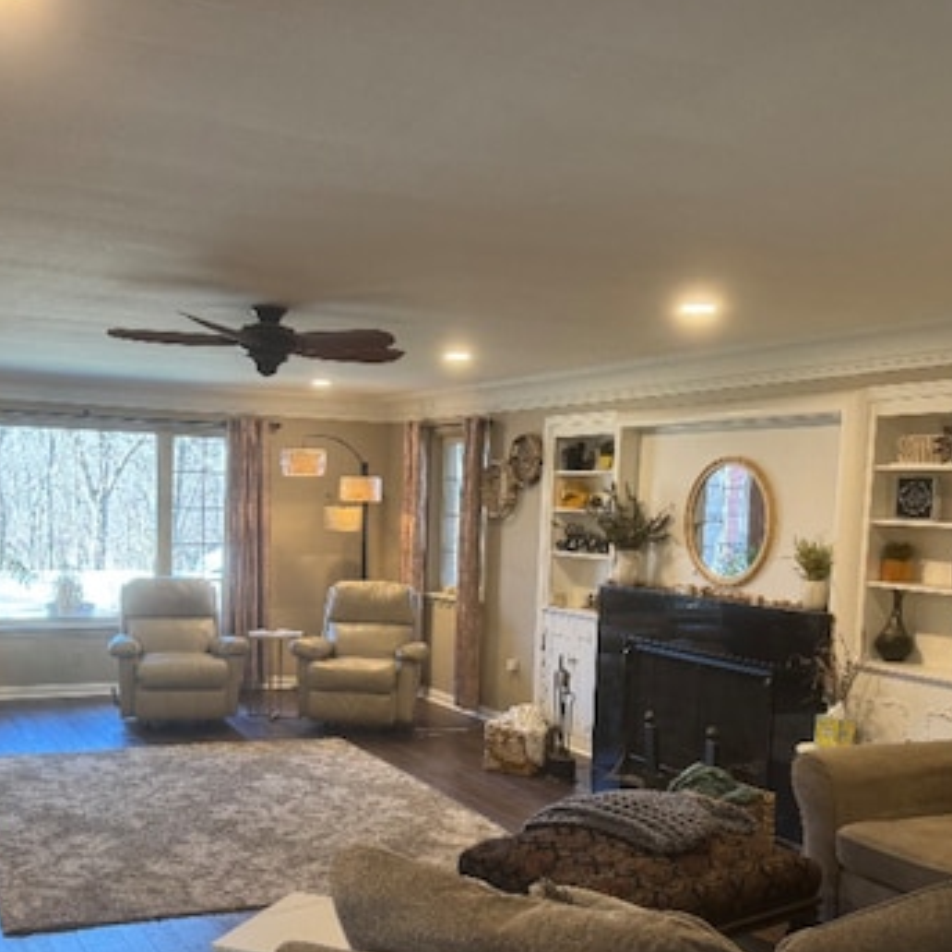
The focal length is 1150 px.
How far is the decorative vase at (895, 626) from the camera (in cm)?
525.0
